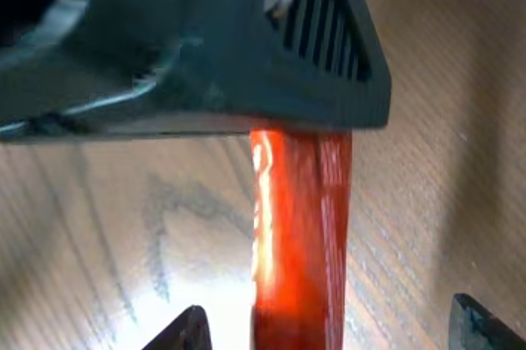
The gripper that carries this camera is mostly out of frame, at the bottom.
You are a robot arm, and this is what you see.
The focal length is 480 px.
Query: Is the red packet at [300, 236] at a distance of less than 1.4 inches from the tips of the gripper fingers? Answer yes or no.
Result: yes
